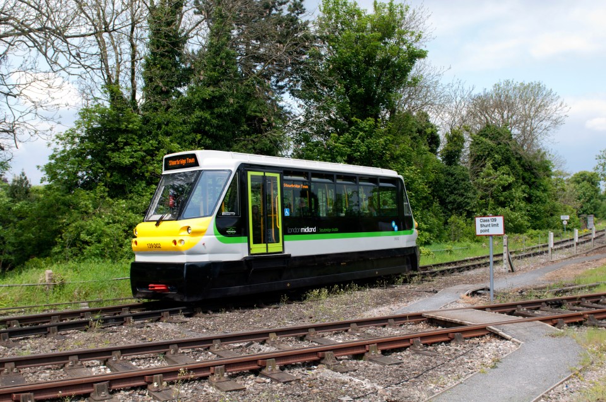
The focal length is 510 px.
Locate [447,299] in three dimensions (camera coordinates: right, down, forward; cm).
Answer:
(346, 236, 1216)

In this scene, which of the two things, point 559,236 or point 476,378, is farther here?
point 559,236

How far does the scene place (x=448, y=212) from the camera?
3925 centimetres

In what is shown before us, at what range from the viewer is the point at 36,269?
15.5 meters

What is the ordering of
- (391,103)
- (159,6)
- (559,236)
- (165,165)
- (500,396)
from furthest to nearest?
(559,236) → (391,103) → (159,6) → (165,165) → (500,396)

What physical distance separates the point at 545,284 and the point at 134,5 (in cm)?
1833

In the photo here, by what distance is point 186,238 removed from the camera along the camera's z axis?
1030 centimetres

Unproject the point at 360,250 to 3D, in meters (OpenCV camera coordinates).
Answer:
(1.60, 1.38, 14.20)

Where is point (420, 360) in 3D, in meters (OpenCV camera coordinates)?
(1.60, 2.18, 6.91)

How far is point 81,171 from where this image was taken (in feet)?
62.7

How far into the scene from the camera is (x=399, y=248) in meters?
15.8

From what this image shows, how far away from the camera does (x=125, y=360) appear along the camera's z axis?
6.69m

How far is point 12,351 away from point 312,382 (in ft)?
15.8

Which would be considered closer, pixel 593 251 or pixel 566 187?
pixel 593 251

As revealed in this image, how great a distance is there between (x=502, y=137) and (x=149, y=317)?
1617 inches

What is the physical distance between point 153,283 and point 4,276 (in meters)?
7.74

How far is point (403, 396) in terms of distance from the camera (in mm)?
5465

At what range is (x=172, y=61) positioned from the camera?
22.4 metres

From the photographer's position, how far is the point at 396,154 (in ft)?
97.6

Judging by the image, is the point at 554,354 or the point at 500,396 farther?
the point at 554,354

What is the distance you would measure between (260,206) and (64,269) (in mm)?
7114

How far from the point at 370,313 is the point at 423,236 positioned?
20.6m

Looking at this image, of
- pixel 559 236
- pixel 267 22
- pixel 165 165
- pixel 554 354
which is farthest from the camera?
pixel 559 236
